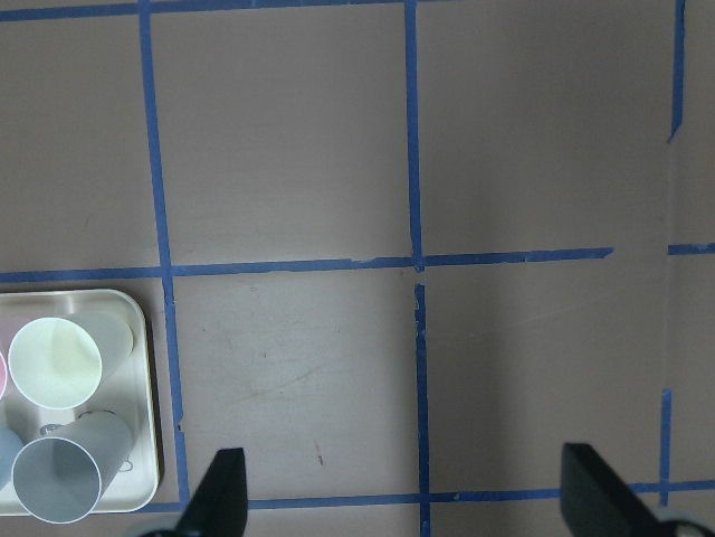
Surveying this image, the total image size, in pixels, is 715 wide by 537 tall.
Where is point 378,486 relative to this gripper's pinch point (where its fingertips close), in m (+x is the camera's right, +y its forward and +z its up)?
(0.004, 0.358, -0.160)

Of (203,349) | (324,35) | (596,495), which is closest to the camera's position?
(596,495)

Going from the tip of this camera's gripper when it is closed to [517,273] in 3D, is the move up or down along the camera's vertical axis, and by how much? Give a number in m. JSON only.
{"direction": "up", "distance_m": 0.053}

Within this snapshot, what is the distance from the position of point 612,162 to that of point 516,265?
5.09 inches

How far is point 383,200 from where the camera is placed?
484 mm

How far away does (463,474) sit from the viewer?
0.517m

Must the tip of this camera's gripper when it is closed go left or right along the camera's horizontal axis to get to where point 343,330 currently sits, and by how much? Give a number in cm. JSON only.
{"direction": "left", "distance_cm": 3.0}

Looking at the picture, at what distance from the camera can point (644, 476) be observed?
51.8cm

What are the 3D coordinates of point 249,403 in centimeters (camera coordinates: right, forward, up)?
(-11.1, 50.8, -13.3)

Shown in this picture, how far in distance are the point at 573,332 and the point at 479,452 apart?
0.150 metres

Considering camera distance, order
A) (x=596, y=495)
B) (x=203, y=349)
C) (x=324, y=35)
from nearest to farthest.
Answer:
(x=596, y=495), (x=324, y=35), (x=203, y=349)

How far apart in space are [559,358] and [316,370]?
23.6 cm

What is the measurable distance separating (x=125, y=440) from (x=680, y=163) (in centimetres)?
58.3

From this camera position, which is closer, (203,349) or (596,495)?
(596,495)

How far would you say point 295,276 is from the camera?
493 millimetres

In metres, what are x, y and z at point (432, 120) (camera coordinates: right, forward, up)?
(0.065, 0.475, 0.135)

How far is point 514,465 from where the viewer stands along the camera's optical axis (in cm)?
51.6

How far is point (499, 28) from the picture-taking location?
466 millimetres

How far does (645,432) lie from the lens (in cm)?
51.3

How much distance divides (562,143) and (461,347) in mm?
213

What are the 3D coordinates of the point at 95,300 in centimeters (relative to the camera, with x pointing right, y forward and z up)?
(-25.4, 49.2, -3.1)

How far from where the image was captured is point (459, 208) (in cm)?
48.5

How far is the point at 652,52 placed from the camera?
469 millimetres

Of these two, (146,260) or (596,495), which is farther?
(146,260)

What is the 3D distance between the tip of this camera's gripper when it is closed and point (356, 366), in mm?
345

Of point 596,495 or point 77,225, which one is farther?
point 77,225

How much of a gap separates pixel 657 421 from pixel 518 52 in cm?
38.1
